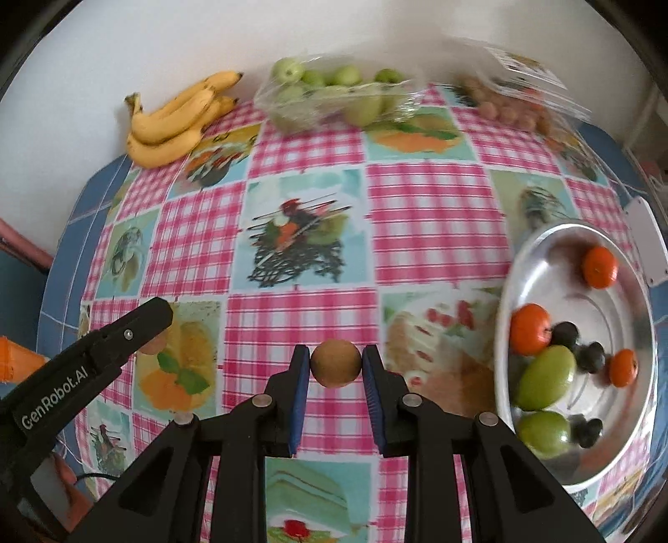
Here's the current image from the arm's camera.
**Could you tell me how far apart the metal bowl located at x=538, y=238 and the spot at pixel x=491, y=444 really are in metres? Return JSON.**
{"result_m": 0.169}

**Relative to the camera, is the spot at pixel x=208, y=412 nearer than the spot at pixel x=228, y=130? Return JSON.**
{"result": true}

**please estimate depth for the spot at pixel x=253, y=175
Use metres. Return JSON.**
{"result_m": 0.246}

**Any idea how far the spot at pixel x=309, y=267 is from the spot at pixel x=208, y=412 in metres? Return JSON.**
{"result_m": 0.150}

